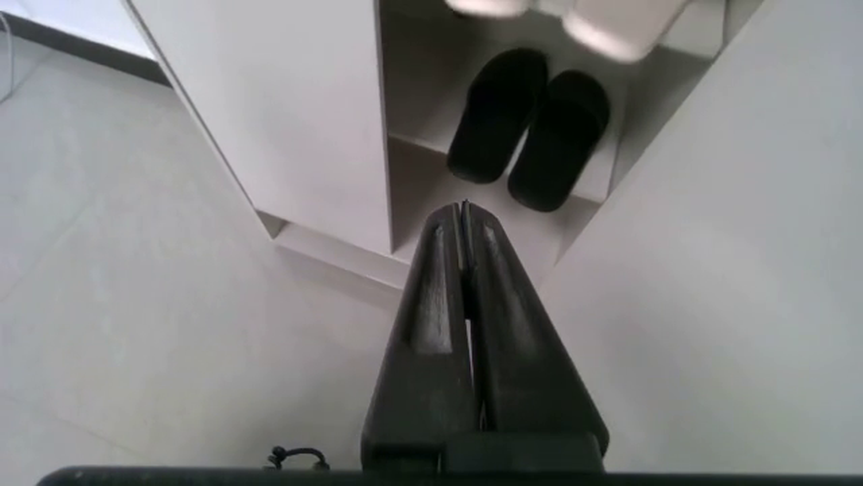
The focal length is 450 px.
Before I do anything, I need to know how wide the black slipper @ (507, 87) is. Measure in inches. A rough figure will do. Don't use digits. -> Three inches.
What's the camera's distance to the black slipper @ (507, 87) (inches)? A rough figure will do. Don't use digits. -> Twenty-four inches.
